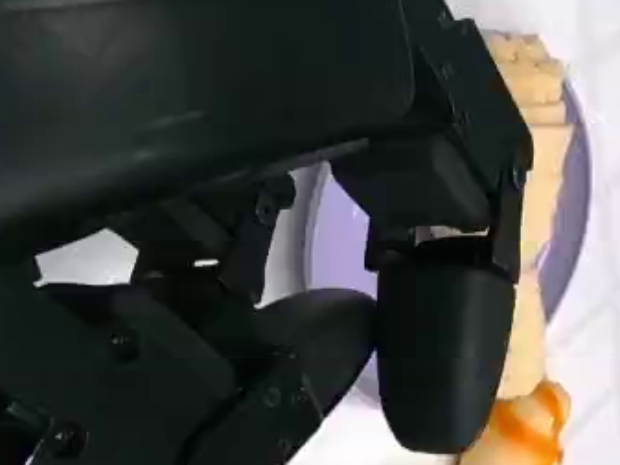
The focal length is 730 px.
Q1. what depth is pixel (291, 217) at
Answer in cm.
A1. It's roughly 33.2 centimetres from the lens.

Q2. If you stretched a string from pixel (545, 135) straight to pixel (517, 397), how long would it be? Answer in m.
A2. 0.190 metres

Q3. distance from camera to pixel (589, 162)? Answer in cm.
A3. I'd estimate 41.8 centimetres.

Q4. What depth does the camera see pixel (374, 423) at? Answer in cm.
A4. Around 39.5 centimetres.

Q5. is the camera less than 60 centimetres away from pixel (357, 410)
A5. yep

